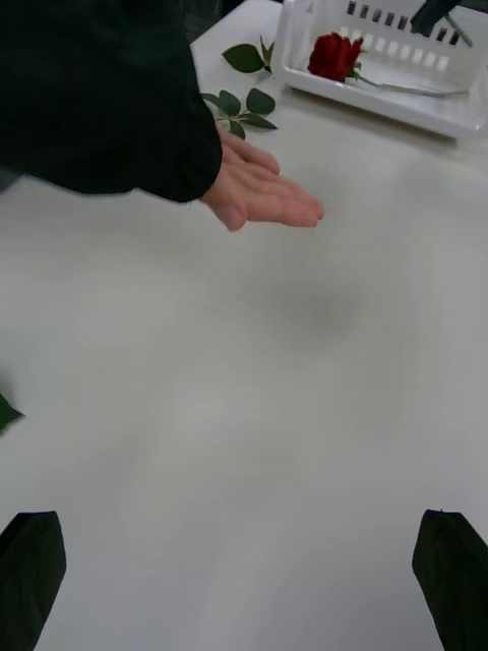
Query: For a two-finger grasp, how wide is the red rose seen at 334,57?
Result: 0.068 m
